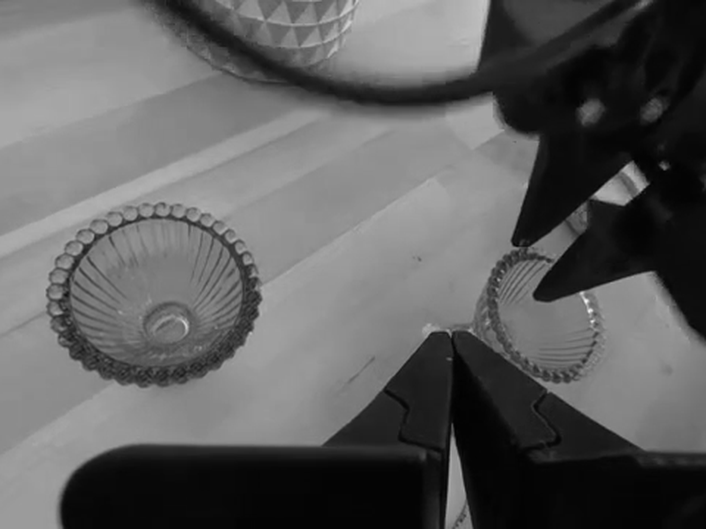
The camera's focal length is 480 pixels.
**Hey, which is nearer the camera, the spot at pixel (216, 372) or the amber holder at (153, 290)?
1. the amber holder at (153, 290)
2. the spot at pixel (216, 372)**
1. the amber holder at (153, 290)

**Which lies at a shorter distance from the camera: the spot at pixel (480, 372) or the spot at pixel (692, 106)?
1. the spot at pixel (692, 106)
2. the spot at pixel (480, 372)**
2. the spot at pixel (480, 372)

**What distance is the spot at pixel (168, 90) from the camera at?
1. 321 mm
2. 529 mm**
1. 321 mm

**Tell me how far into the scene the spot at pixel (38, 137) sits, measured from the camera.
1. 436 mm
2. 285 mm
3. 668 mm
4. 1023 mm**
2. 285 mm

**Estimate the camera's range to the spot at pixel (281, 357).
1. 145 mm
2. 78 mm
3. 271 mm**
3. 271 mm

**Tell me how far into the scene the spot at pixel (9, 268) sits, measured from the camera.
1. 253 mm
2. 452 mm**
1. 253 mm

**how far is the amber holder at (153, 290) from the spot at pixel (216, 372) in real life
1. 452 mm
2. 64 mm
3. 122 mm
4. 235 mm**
2. 64 mm

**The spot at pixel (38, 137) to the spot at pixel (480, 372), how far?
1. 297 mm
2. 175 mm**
1. 297 mm

